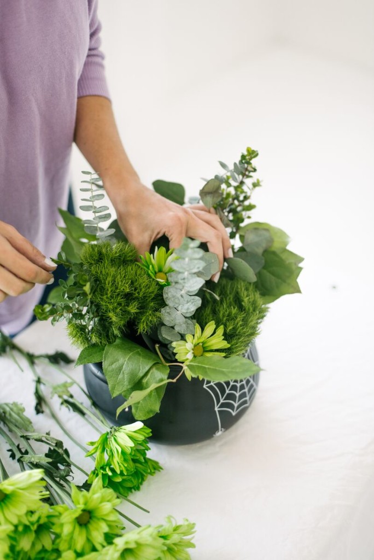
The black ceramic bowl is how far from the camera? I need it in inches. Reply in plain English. It's about 40.4 inches away.
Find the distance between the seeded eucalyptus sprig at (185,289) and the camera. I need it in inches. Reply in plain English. Approximately 35.9 inches.
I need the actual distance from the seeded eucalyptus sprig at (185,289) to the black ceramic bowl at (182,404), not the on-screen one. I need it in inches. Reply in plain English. It comes to 7.5 inches.
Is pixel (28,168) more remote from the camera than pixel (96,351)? yes
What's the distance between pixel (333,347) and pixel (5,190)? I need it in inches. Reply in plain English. It's about 23.0 inches.
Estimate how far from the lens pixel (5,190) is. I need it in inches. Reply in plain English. Pixel (5,190) sits about 49.5 inches away.
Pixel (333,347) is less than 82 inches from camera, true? yes
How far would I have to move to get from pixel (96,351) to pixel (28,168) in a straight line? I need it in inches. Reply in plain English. I get 15.8 inches.
